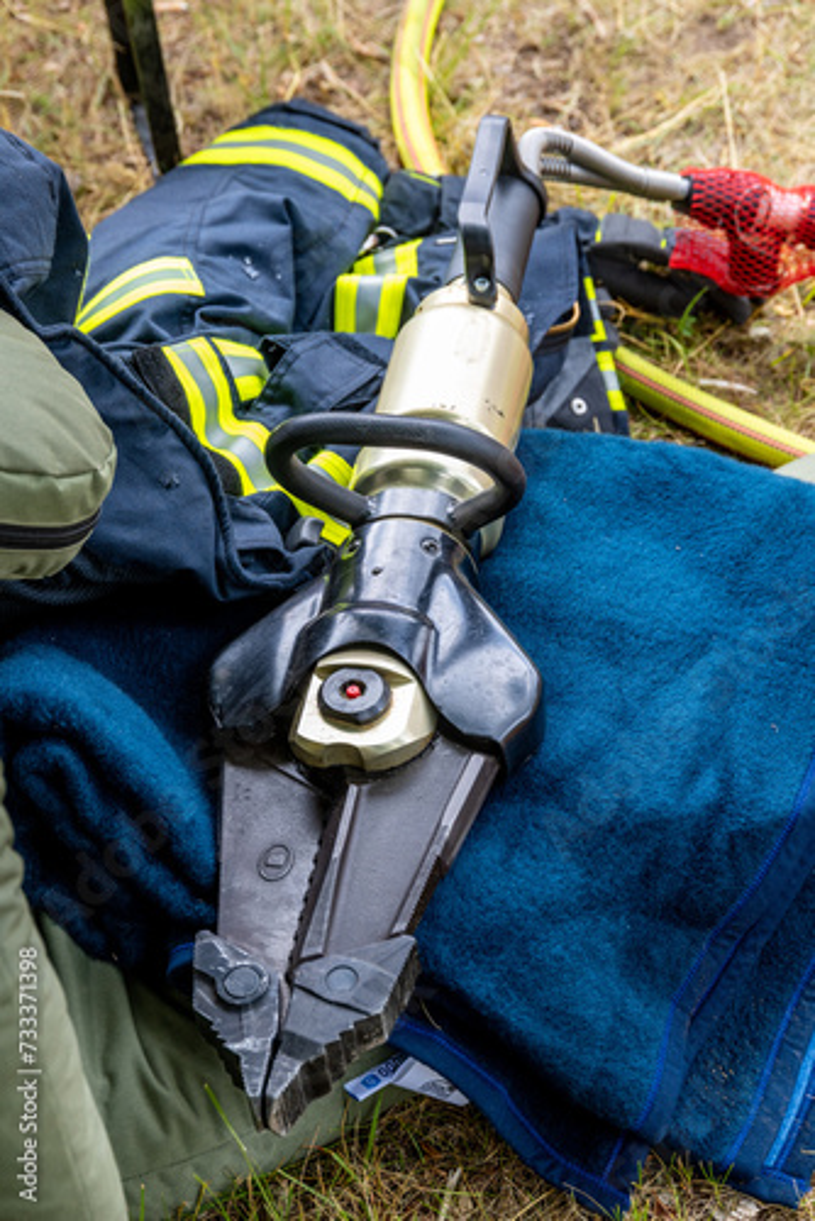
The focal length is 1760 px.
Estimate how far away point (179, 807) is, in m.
1.230
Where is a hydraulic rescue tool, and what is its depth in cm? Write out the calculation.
Location: (376, 680)
Edge pixels: (267, 1119), (508, 123)
Size in pixels = √((508 - 267)² + (1119 - 123)²) = 1025 px
Actual size ≈ 72.5 cm
Distance = focal length · actual size / size in pixels = 1760 · 72.5 / 1025 = 124.5 cm
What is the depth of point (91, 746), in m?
1.211
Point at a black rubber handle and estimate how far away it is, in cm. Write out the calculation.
Location: (394, 440)
Edge pixels: (267, 450), (525, 477)
Size in pixels = √((525 - 267)² + (477 - 450)²) = 259 px
Actual size ≈ 18.9 cm
Distance = focal length · actual size / size in pixels = 1760 · 18.9 / 259 = 128.4 cm
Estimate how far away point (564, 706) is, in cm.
136.8
